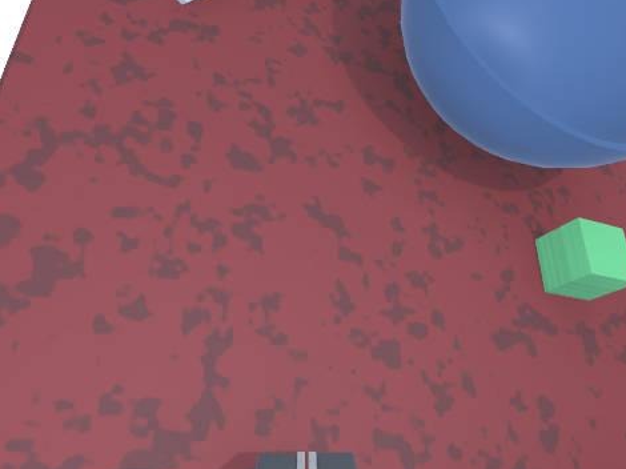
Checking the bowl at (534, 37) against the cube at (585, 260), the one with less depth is the cube.
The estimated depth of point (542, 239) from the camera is 241 millimetres.
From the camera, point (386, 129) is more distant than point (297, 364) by 57 millimetres.
